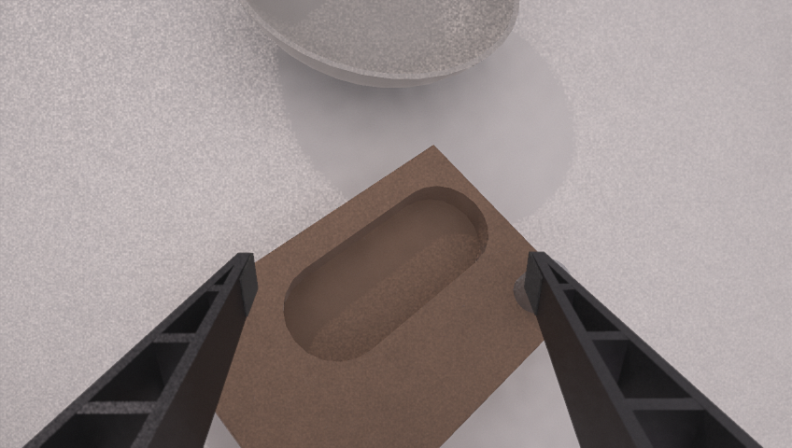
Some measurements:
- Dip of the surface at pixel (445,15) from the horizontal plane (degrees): 33
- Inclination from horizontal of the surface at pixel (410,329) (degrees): 0
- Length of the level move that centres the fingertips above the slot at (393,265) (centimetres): 2.3
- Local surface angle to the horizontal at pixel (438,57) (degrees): 35
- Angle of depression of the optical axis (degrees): 60
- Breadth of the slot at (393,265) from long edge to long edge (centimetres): 4.0
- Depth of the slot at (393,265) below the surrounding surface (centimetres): 1.2
